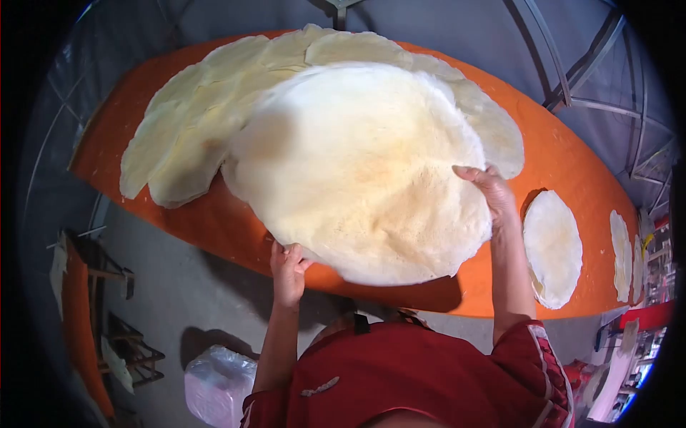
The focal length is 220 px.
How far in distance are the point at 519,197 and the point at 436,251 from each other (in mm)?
457

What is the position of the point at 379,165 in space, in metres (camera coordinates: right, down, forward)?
(0.036, -0.064, 0.278)

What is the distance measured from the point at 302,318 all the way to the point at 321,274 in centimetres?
87.4

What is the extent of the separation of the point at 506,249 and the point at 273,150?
1.115ft

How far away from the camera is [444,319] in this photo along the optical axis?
40.65 inches

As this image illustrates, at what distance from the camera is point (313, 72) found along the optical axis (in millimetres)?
170

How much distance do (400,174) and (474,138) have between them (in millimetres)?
118

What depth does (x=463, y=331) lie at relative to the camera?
3.456 feet

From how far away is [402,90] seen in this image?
0.656ft

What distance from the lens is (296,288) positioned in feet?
1.165

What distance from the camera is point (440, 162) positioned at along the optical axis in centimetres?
28.5

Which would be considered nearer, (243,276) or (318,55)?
(318,55)

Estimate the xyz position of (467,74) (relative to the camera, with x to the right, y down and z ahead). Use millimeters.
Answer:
(463, -558, 652)

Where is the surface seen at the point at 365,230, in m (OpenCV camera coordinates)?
(0.020, 0.024, 0.317)

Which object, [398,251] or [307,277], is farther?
[307,277]

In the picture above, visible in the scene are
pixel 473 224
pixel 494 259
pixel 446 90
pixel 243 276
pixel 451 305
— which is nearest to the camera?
pixel 446 90

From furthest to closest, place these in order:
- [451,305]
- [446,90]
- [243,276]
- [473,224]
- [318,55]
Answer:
[243,276] → [318,55] → [451,305] → [473,224] → [446,90]

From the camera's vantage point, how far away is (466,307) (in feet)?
1.459

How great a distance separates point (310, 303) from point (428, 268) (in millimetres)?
933

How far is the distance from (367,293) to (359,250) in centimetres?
15.2

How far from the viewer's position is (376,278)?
378mm

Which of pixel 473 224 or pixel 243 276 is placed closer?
pixel 473 224

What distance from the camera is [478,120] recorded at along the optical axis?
589 millimetres
